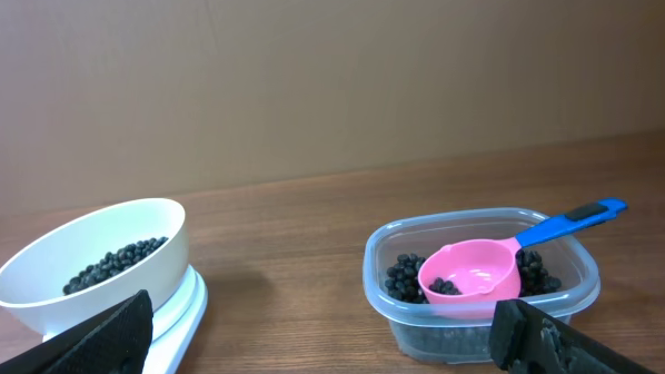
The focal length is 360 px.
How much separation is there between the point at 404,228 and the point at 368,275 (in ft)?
0.22

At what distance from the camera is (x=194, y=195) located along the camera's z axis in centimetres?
66.1

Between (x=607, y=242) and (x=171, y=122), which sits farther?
(x=171, y=122)

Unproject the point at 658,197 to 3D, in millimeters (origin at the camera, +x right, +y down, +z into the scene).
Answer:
(376, 12, 417)

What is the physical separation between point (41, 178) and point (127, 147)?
205mm

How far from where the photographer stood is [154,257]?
0.988 feet

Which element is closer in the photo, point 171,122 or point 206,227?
point 206,227

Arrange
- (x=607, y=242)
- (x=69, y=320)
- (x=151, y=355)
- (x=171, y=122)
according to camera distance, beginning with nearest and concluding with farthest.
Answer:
(x=69, y=320) < (x=151, y=355) < (x=607, y=242) < (x=171, y=122)

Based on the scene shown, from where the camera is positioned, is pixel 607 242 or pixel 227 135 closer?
pixel 607 242

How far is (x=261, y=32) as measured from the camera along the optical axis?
54.8 centimetres

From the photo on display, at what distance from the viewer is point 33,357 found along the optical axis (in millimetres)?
61

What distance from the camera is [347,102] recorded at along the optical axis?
23.07 inches

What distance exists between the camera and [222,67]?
1.885 ft

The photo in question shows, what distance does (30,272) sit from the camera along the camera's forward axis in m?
0.34

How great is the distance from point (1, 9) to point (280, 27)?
0.45m

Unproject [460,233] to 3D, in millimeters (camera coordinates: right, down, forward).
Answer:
(116, 41, 326)

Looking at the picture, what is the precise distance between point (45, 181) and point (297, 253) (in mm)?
583

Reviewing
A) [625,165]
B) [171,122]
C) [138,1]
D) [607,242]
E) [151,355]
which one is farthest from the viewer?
[171,122]

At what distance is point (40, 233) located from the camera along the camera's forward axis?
24.76 inches

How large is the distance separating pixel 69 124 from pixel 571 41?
0.83 meters

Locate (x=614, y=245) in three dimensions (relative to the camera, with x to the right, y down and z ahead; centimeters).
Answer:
(28.1, 5.8, 36.0)

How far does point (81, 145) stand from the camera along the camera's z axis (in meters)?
0.65

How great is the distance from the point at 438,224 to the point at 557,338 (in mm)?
257
